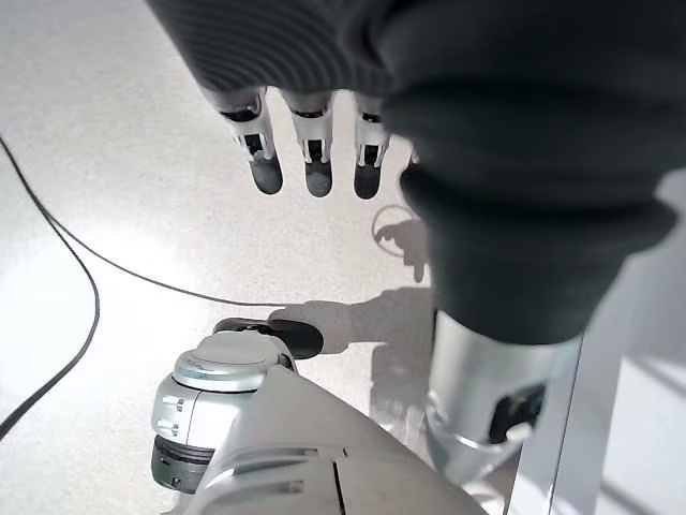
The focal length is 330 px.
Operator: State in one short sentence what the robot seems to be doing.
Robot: The robot seems to be holding its hand over the floor without gripping anything.
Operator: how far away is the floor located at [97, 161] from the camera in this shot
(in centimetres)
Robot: 55.1cm
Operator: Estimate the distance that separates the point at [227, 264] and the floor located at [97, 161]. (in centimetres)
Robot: 26.6cm
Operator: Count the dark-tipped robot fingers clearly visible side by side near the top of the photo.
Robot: Three fingers
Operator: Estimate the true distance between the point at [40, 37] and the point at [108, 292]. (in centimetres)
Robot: 44.2cm
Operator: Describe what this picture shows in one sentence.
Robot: A robot's wrist camera looks down past a black sleeve and mechanical fingers at a pale speckled floor, with white and silver robot parts, dark cables and shadows in view.
